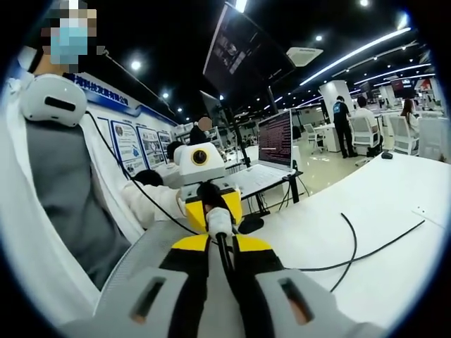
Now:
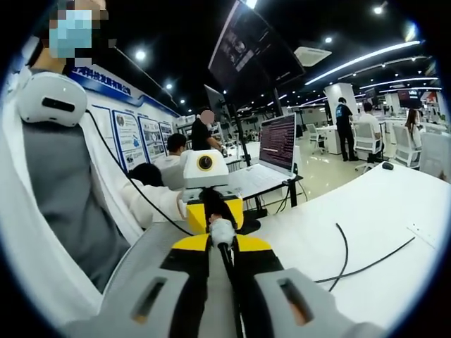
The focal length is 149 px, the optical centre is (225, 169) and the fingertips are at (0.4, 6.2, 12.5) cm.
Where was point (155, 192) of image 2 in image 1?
[155, 191]
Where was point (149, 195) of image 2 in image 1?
[150, 194]
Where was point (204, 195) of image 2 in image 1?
[201, 190]
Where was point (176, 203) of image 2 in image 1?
[176, 201]
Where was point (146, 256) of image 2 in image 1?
[146, 256]
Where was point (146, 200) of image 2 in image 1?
[147, 198]
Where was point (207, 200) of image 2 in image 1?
[205, 196]
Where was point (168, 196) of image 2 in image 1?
[168, 194]
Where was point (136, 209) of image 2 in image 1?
[137, 209]
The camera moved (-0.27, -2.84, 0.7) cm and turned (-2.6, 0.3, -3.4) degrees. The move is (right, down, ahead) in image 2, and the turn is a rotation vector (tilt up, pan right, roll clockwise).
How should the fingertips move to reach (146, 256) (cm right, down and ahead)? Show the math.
Same point in image 1: (146, 256)
Lens distortion: too large to triangulate
Estimated depth ≈ 20.9 cm
Right of the camera ≈ -14.4 cm
Down from the camera ≈ 15.9 cm
Offset = (right, down, depth) − fingertips = (-14.4, 15.9, 20.9) − (0.4, 6.2, 12.5) = (-14.8, 9.7, 8.4) cm
Would closing now pinch that exact spot? no
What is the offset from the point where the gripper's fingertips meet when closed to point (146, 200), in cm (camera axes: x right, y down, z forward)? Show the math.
Same point in image 1: (147, 198)
Lens distortion: too large to triangulate
Estimated depth ≈ 29.8 cm
Right of the camera ≈ -17.9 cm
Down from the camera ≈ 6.9 cm
Offset = (right, down, depth) − fingertips = (-17.9, 6.9, 29.8) − (0.4, 6.2, 12.5) = (-18.3, 0.7, 17.3) cm
Would closing now pinch that exact spot? no
